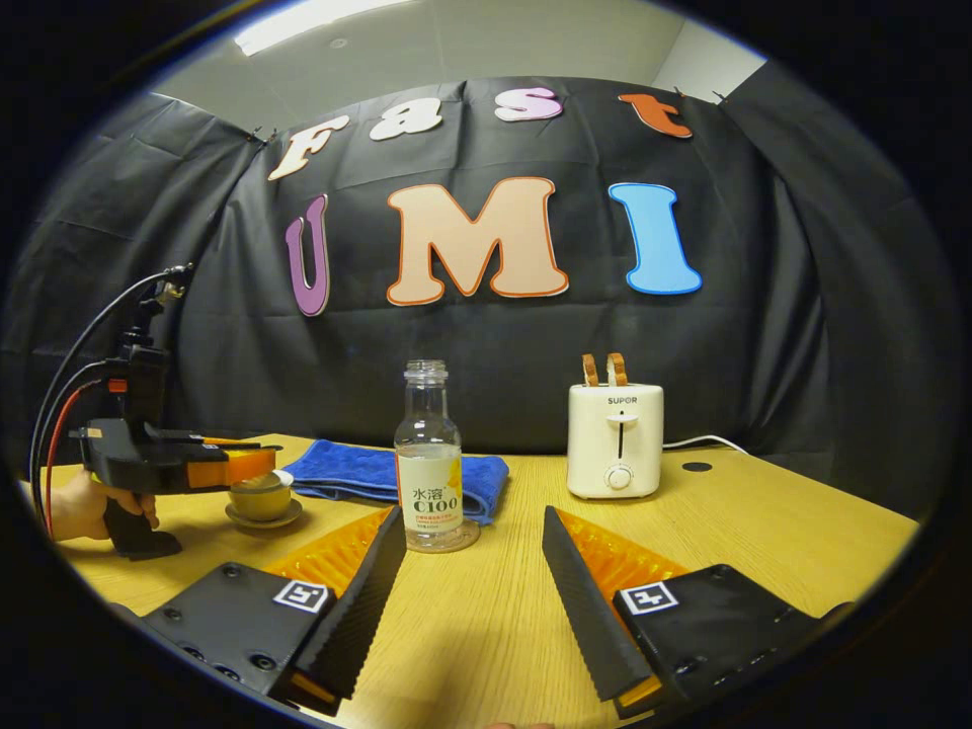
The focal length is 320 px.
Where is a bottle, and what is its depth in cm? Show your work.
Pixel: (428, 456)
Opposite edges: (395, 463), (461, 450)
Size in the image = sqrt((461 - 395)^2 + (463 - 450)^2) = 67 px
True size: about 6.2 cm
Depth = focal length * true size / size in the image = 320 * 6.2 / 67 = 29.6 cm
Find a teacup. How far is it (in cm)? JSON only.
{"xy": [259, 498], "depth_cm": 24.6}
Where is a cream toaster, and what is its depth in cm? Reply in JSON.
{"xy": [615, 440], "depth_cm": 36.2}
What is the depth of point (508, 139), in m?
0.609
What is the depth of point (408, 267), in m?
0.636
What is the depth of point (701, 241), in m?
0.514
